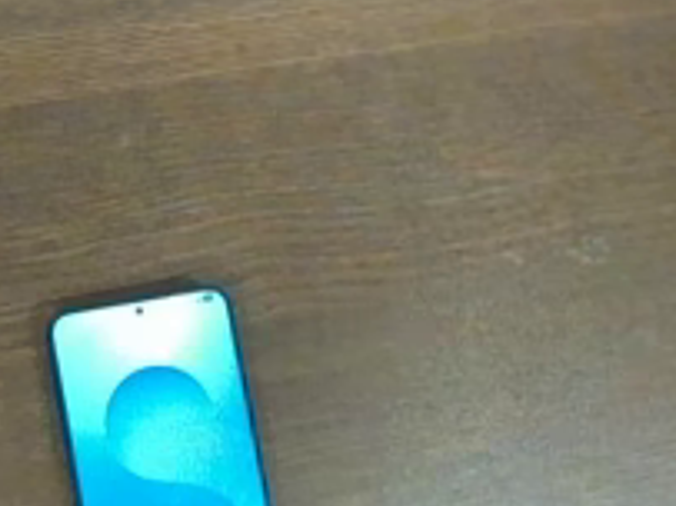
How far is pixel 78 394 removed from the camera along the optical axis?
41.4 cm

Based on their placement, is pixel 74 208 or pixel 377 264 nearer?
pixel 74 208

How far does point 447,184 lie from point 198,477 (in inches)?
6.88

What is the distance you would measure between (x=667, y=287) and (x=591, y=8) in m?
0.139

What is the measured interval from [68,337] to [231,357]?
0.219ft

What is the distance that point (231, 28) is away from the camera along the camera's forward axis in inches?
18.74

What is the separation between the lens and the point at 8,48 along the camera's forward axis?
437 millimetres

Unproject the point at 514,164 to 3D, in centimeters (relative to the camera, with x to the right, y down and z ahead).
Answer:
(7.8, -4.0, 51.3)

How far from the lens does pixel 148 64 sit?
459 millimetres

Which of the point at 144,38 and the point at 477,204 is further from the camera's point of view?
the point at 477,204

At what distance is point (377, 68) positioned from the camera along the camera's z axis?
0.498 meters

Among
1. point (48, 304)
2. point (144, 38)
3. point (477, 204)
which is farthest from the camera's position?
point (477, 204)

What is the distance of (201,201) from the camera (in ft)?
1.496

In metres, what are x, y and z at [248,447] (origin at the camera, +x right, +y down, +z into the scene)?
(-0.037, 0.078, 0.435)

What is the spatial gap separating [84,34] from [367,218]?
0.146 meters

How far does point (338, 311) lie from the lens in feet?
1.538

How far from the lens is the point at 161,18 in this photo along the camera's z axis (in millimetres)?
465

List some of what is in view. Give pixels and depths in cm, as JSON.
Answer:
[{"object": "phone", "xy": [171, 501], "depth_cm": 41.9}]
